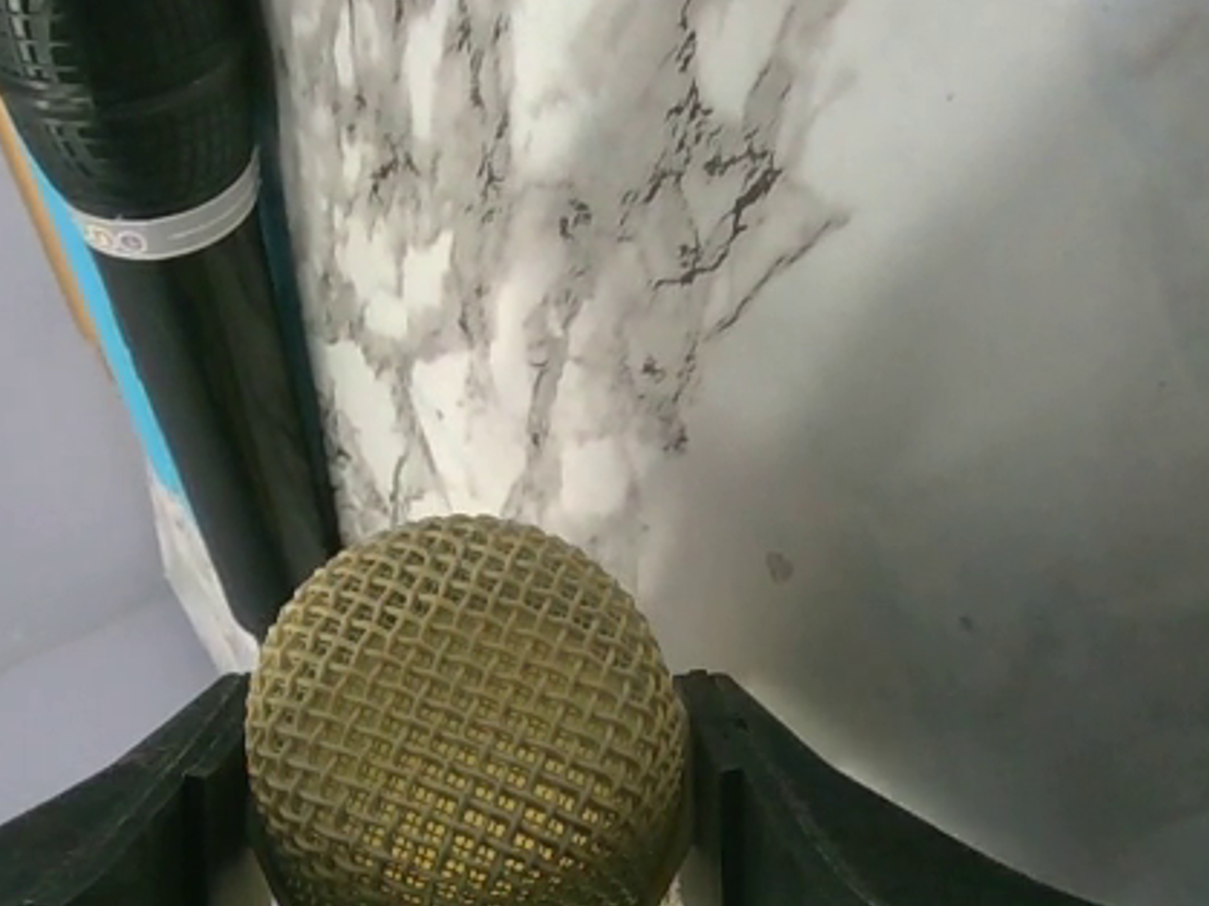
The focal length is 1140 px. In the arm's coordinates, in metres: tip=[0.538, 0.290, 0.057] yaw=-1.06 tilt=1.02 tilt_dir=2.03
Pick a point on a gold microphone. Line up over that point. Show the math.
Gold microphone: pixel (468, 734)
Going straight down, the gripper lands at: (687, 600)
Error right in the image ≈ 0.018 m, after correcting for the viewing angle (in raw pixels, the point is left of the landing spot)
Error up in the image ≈ 0.024 m, after correcting for the viewing angle (in raw pixels, the point is below the landing spot)
Image right, in the arm's axes = (cos(yaw), sin(yaw)) = (cos(-1.06), sin(-1.06)) = (0.489, -0.872)
Image up, in the arm's axes = (-sin(yaw), cos(yaw)) = (0.872, 0.489)
Move = error right · image right + error up · image up = 0.018 · (0.489, -0.872) + 0.024 · (0.872, 0.489) = (0.030, -0.004) m
Goal = tip + move = (0.538, 0.290) + (0.030, -0.004) = (0.568, 0.286) m
Distance to move = √(0.030² + (-0.004)²) = 0.030 m
Lined up before moving (within 0.02 m)? 0.030 ≥ 0.02, so no
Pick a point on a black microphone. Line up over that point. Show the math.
Black microphone: pixel (108, 15)
Going straight down, the gripper lands at: (687, 600)
Error right in the image ≈ -0.111 m
Error up in the image ≈ 0.052 m
Image right, in the arm's axes = (cos(yaw), sin(yaw)) = (cos(-1.06), sin(-1.06)) = (0.489, -0.872)
Image up, in the arm's axes = (-sin(yaw), cos(yaw)) = (0.872, 0.489)
Move = error right · image right + error up · image up = -0.111 · (0.489, -0.872) + 0.052 · (0.872, 0.489) = (-0.009, 0.122) m
Goal = tip + move = (0.538, 0.290) + (-0.009, 0.122) = (0.529, 0.412) m
Distance to move = √((-0.009)² + 0.122²) = 0.122 m
Lined up before moving (within 0.02 m)? 0.122 ≥ 0.02, so no
